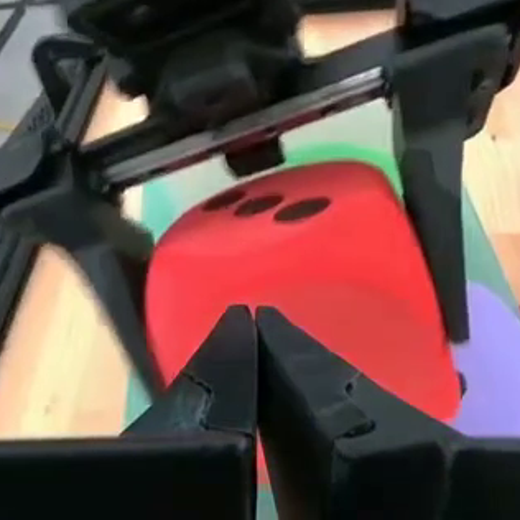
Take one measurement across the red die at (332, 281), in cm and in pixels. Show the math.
Physical span ≈ 7.9 cm
Endpoints: (153, 256), (435, 296)
Apparent span = √((435 - 153)² + (296 - 256)²) = 285 px
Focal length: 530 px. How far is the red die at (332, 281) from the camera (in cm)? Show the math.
Distance from the camera = focal length × physical span / apparent span = 530 × 7.9 / 285 = 14.7 cm
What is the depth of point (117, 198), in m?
0.196
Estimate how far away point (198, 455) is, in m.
0.035
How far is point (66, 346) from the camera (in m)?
0.341
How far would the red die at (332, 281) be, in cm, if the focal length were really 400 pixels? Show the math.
Distance from the camera = focal length × physical span / apparent span = 400 × 7.9 / 285 = 11.1 cm
